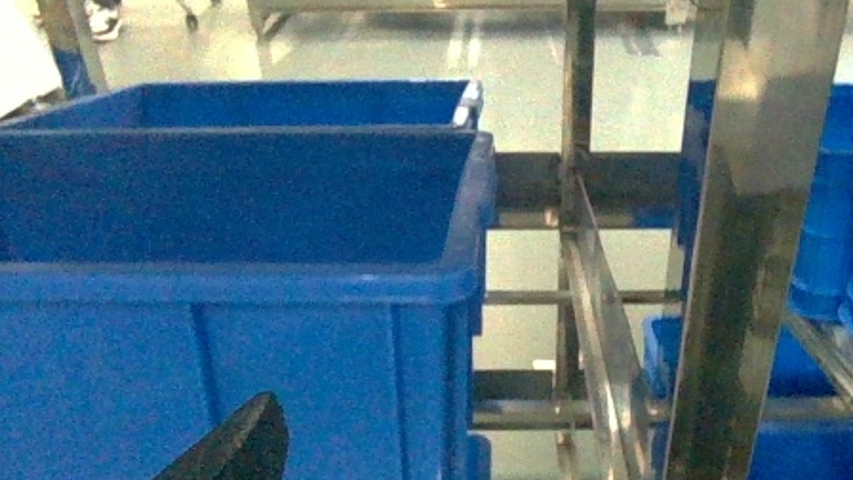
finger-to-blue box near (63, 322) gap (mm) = 381
